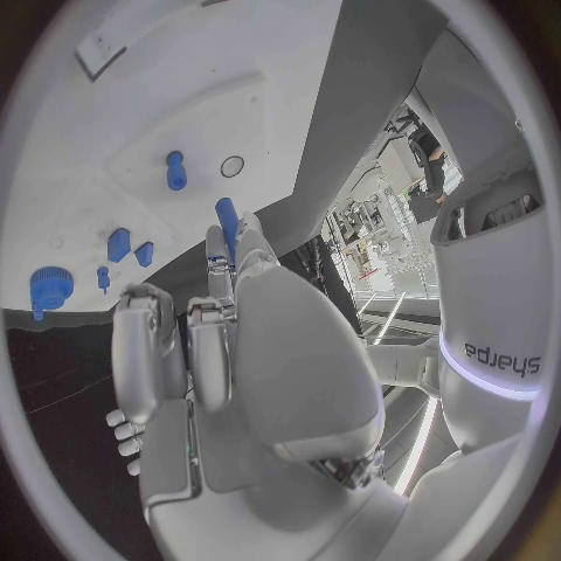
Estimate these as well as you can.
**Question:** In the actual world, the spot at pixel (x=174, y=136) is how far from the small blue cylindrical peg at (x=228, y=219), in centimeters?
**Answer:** 7 centimeters.

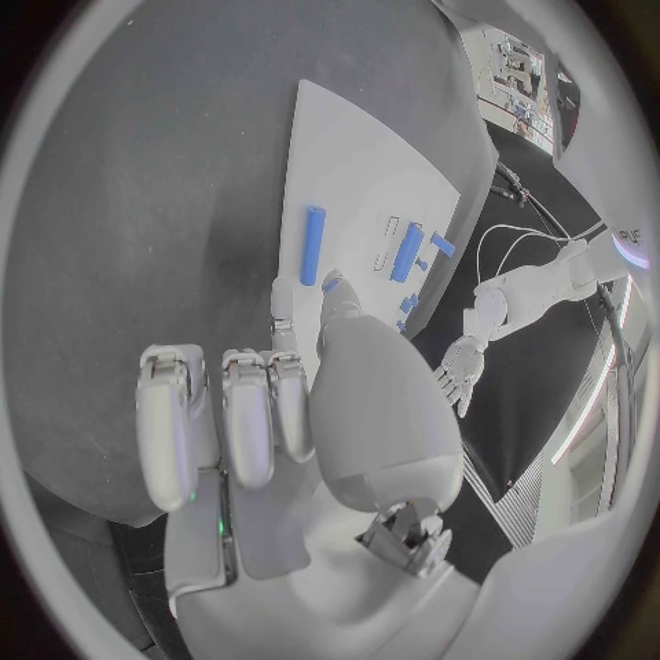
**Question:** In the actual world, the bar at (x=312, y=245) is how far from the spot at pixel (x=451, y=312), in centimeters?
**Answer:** 95 centimeters.

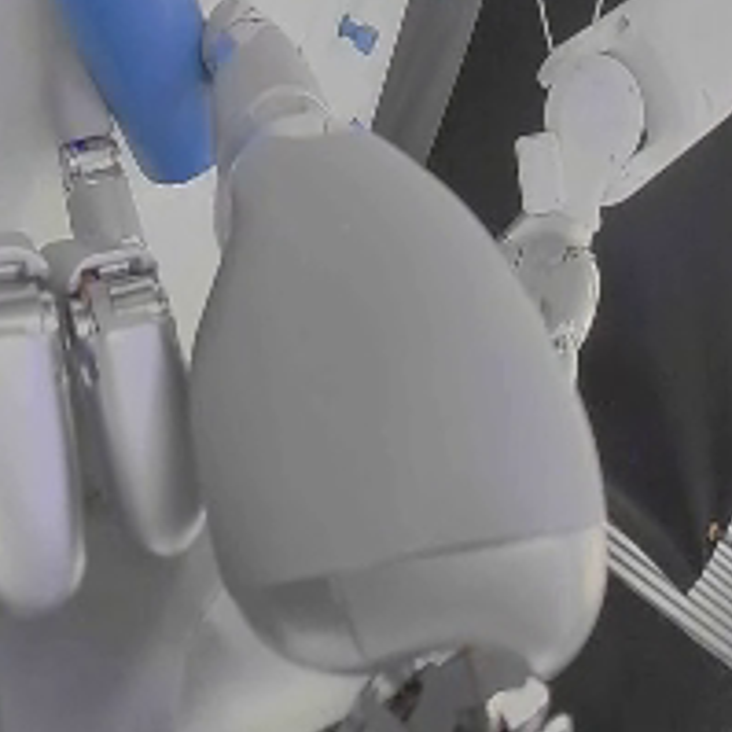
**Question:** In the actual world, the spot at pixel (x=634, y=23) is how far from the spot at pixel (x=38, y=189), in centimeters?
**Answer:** 42 centimeters.

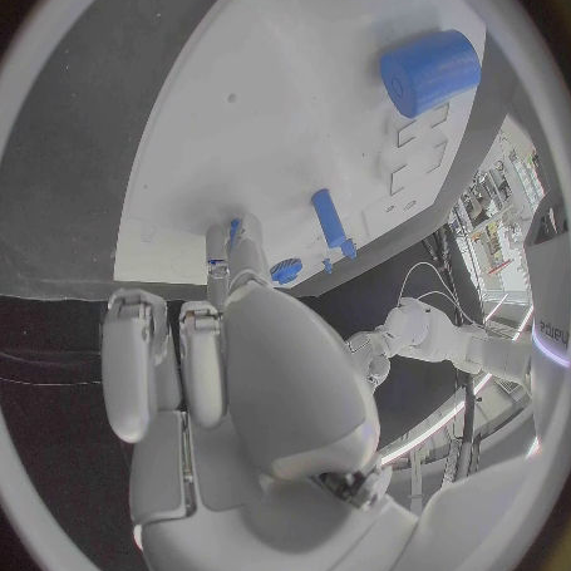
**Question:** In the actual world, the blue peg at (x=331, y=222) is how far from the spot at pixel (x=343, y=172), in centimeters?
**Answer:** 5 centimeters.

